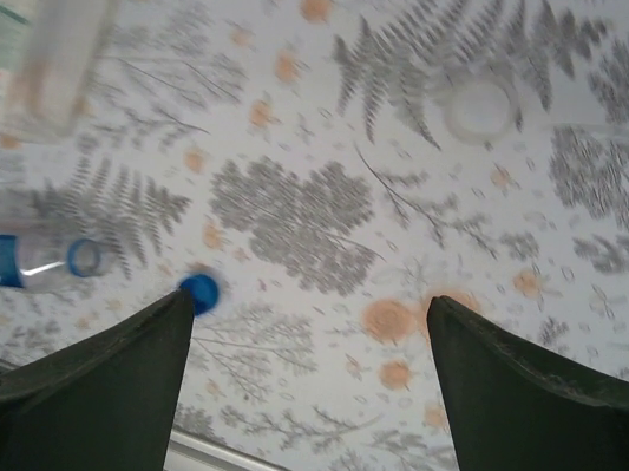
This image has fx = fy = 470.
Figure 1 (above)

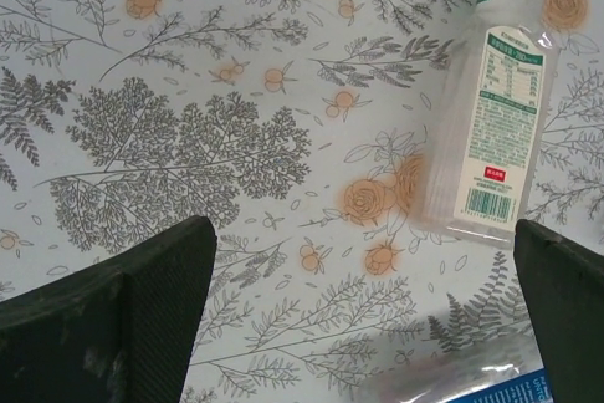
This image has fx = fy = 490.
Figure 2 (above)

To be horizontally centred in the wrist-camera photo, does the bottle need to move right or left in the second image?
left

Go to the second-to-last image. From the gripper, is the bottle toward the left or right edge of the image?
left

